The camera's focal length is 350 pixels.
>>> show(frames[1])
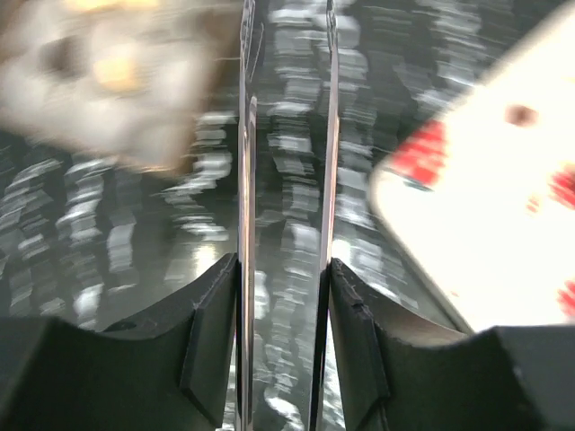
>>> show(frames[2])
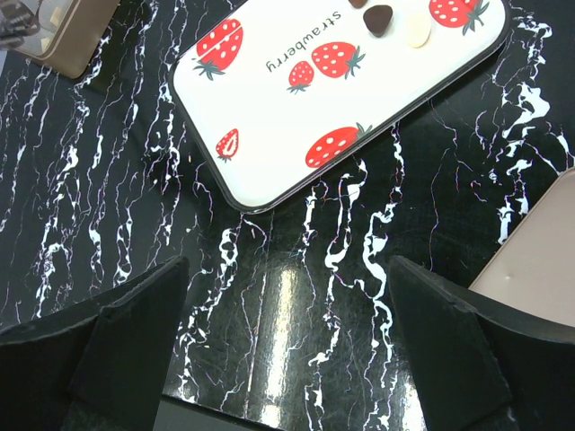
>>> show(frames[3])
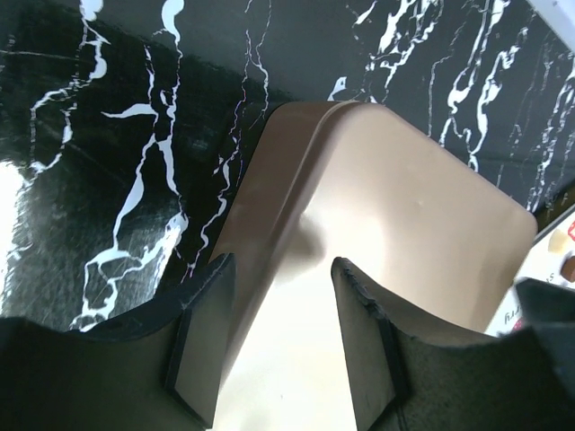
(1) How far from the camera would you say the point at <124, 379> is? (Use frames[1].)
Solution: about 2.0in
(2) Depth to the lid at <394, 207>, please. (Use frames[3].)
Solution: about 6.8in
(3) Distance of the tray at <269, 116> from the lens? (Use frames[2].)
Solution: about 16.8in
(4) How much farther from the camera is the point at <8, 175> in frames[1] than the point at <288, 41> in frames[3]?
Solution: 6.4in
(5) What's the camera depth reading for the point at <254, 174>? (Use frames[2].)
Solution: about 16.4in
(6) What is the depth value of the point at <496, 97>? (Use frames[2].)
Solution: about 13.6in
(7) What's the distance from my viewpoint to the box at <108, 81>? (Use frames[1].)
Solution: about 13.1in
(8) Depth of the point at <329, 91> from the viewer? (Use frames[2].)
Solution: about 16.0in
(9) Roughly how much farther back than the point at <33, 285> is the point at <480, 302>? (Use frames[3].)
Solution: about 2.6in
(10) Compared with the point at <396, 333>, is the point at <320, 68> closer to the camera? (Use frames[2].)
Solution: no
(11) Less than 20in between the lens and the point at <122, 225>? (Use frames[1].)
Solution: yes
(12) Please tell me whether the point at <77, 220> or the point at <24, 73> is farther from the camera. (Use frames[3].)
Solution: the point at <77, 220>
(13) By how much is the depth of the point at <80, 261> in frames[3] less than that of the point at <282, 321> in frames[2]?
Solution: 8.1in
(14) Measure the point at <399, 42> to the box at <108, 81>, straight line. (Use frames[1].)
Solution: about 11.8in
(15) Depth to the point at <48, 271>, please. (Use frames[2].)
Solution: about 20.2in
